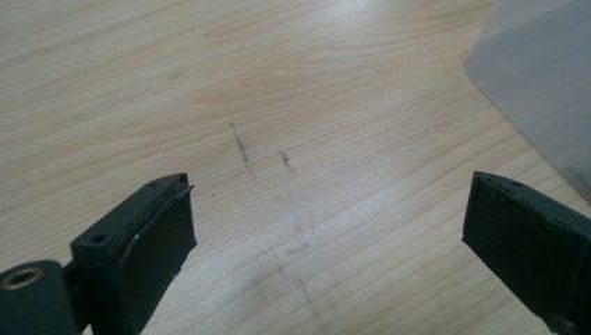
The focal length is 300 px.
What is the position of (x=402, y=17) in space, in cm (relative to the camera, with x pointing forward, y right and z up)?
(22.2, 7.8, 11.1)

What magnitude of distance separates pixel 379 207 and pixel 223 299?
0.09 meters

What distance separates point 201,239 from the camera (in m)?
0.16

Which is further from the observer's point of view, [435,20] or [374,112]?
[435,20]

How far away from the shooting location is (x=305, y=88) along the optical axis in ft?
0.65

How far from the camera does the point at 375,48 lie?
0.21 metres

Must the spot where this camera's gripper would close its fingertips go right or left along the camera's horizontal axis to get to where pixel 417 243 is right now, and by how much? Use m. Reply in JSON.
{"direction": "right", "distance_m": 0.053}

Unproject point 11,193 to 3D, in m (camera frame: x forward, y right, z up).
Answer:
(0.171, -0.161, -0.014)

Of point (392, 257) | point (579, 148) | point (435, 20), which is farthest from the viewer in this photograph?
point (435, 20)

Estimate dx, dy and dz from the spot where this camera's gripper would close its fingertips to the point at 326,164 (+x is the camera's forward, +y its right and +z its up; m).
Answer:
(0.060, 0.008, 0.010)

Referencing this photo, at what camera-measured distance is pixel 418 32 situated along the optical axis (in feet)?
0.70

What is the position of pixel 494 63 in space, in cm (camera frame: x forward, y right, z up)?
(19.9, 13.2, 6.9)

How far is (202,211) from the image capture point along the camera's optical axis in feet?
0.54

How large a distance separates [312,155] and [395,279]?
0.08m

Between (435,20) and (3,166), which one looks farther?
(435,20)

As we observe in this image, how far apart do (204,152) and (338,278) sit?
10.3 centimetres

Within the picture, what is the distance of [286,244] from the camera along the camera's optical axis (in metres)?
0.16

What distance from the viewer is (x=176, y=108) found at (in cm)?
19.3

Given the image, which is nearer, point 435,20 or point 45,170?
point 45,170

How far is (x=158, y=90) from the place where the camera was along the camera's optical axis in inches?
7.83

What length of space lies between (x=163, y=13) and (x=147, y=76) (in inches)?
2.44

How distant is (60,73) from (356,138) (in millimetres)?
205

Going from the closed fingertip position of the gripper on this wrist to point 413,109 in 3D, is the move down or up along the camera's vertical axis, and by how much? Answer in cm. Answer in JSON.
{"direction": "up", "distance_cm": 4.4}

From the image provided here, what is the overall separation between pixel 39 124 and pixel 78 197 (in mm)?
63

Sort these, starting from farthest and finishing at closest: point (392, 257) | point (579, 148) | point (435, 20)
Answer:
point (435, 20)
point (579, 148)
point (392, 257)

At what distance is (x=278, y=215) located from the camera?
0.16m

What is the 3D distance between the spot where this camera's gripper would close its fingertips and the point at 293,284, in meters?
0.06
